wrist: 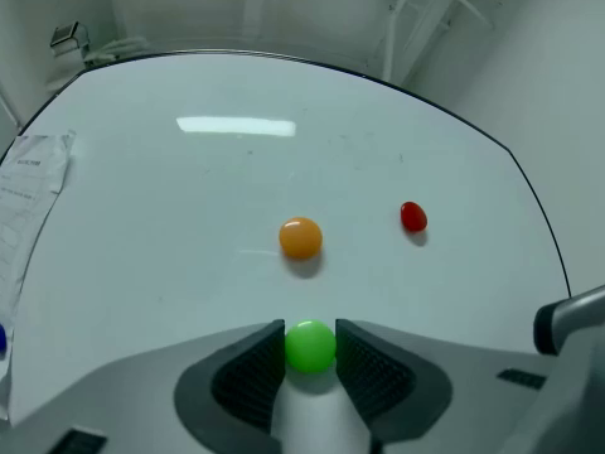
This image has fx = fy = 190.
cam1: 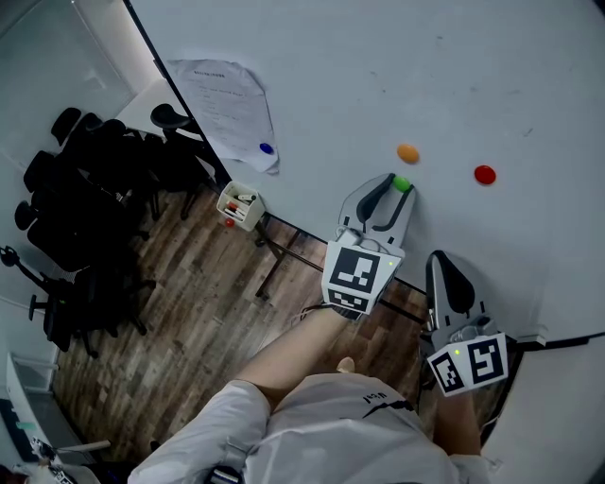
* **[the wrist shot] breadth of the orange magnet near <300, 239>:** 2.8 centimeters
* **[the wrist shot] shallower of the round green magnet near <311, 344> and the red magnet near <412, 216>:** The round green magnet
